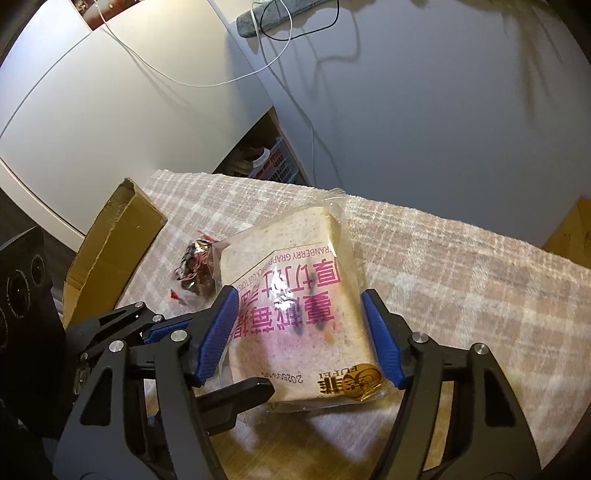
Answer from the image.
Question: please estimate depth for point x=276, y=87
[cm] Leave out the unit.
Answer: 57.4

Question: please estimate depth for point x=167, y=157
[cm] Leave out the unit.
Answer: 45.0

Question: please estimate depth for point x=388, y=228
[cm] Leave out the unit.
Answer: 15.2

